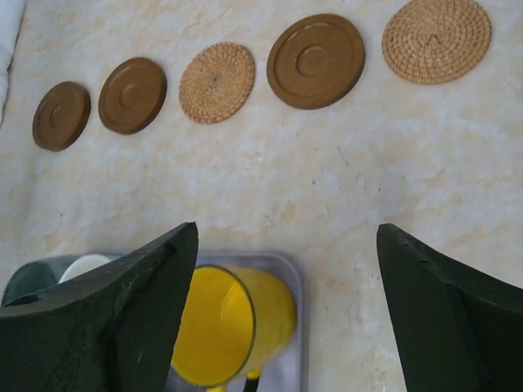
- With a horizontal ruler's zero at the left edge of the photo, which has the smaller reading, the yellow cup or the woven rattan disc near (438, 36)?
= the yellow cup
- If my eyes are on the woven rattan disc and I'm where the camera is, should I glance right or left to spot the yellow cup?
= left
